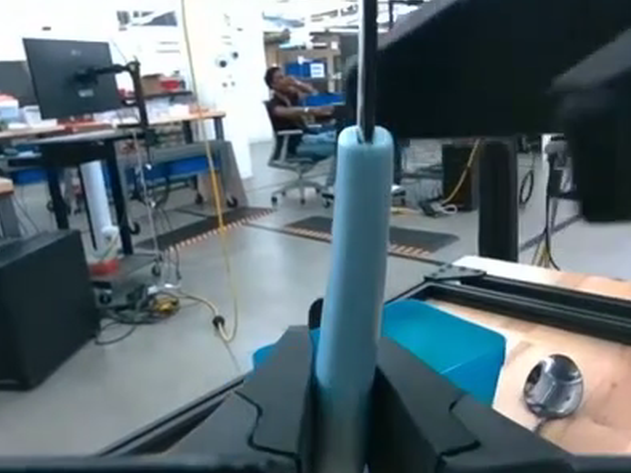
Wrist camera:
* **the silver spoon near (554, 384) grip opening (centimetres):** 4.9
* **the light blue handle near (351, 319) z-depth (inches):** 3.1
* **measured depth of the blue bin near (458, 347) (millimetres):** 466
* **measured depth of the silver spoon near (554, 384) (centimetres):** 42.8
